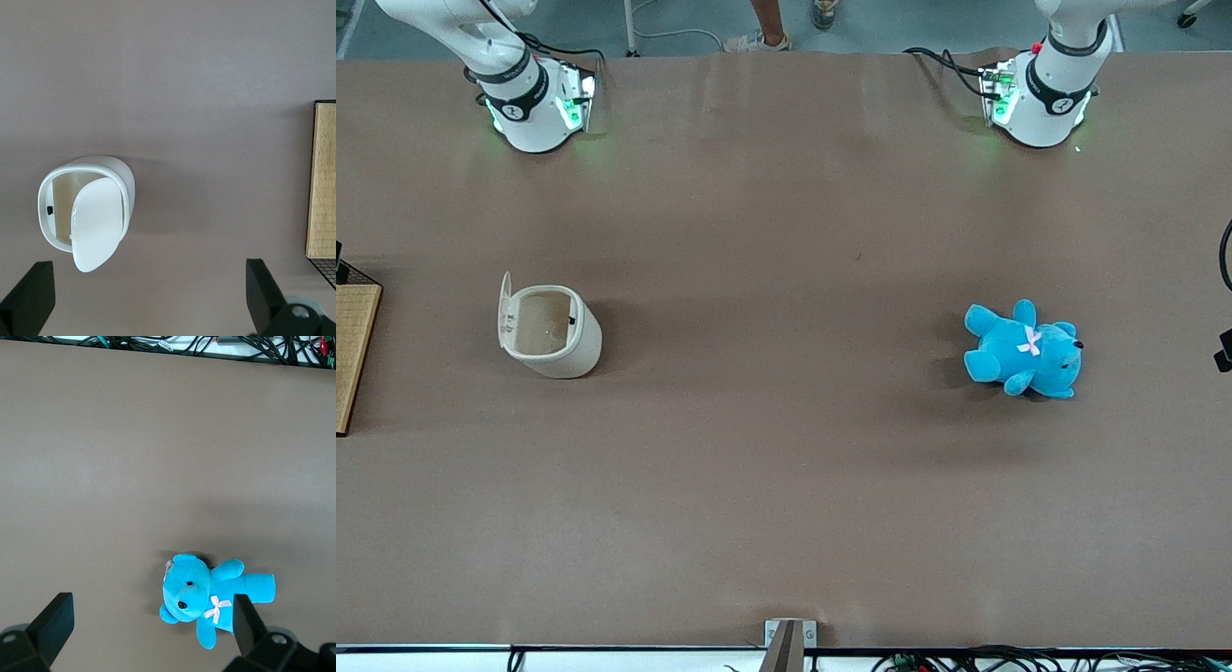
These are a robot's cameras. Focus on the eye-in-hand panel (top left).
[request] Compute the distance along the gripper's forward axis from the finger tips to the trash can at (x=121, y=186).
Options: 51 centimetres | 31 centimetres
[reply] 31 centimetres
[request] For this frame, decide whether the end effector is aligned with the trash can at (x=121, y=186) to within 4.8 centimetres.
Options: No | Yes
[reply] No
